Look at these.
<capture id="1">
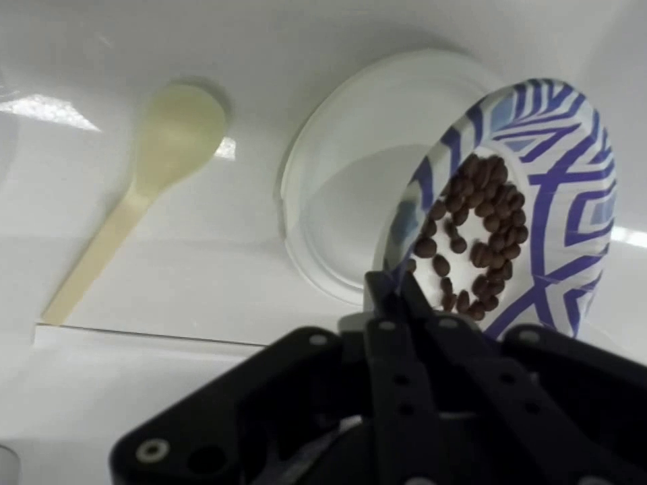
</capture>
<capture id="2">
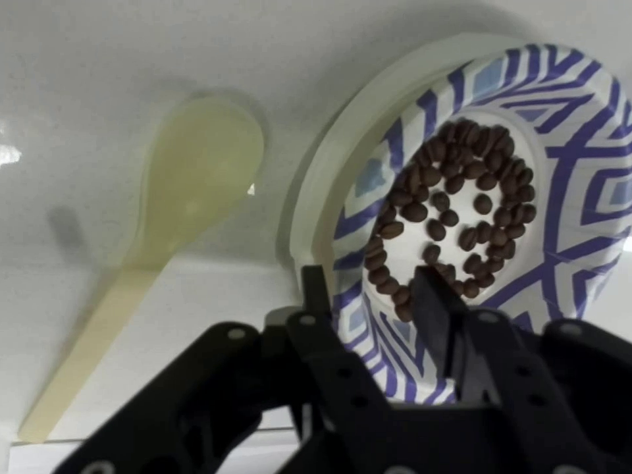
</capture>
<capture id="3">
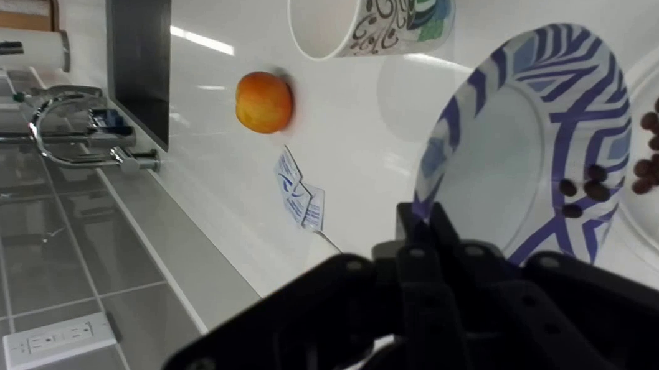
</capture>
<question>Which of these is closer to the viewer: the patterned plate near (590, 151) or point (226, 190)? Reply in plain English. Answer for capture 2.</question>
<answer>Point (226, 190) is closer to the camera.</answer>
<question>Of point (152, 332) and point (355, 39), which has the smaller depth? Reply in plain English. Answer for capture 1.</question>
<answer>Point (355, 39) is closer.</answer>
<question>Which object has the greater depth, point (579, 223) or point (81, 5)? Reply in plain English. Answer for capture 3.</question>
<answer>That would be point (81, 5).</answer>
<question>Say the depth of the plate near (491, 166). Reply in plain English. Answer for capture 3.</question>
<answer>The camera is 7.8 inches from the plate near (491, 166).</answer>
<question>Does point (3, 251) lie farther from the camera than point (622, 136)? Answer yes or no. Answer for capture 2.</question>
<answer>no</answer>
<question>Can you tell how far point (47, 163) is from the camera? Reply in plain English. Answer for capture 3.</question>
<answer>Somewhere near 46.3 inches.</answer>
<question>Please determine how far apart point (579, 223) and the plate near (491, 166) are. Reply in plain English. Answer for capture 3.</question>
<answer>Looks like 2.2 inches.</answer>
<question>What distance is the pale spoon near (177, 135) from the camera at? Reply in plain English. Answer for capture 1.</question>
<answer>Roughly 9.2 inches.</answer>
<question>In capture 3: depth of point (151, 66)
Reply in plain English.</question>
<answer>About 42.4 inches from the camera.</answer>
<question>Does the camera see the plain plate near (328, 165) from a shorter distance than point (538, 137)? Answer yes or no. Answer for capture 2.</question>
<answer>yes</answer>
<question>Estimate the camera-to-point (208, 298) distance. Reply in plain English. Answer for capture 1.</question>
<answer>Looks like 11.1 inches.</answer>
